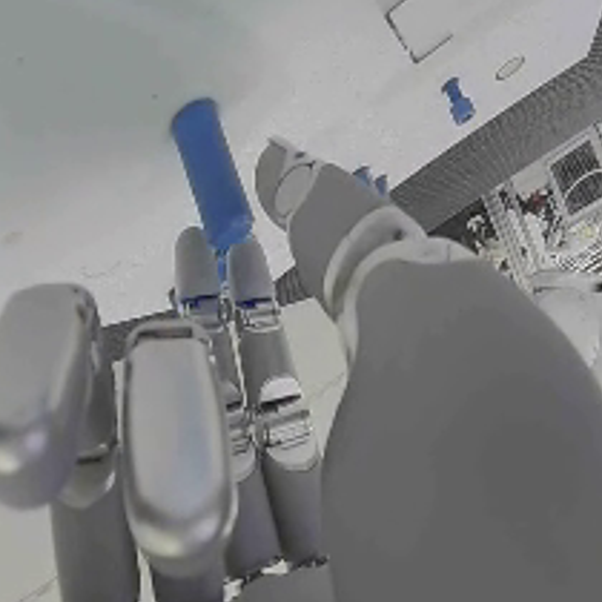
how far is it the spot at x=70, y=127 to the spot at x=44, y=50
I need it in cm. 2.7 cm.
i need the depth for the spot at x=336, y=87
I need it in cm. 15.2 cm.
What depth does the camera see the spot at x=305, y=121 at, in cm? 16.7 cm.
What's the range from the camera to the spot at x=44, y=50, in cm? 7.4 cm.
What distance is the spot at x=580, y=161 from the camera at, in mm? 2049 mm.
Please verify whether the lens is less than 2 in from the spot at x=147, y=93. No.
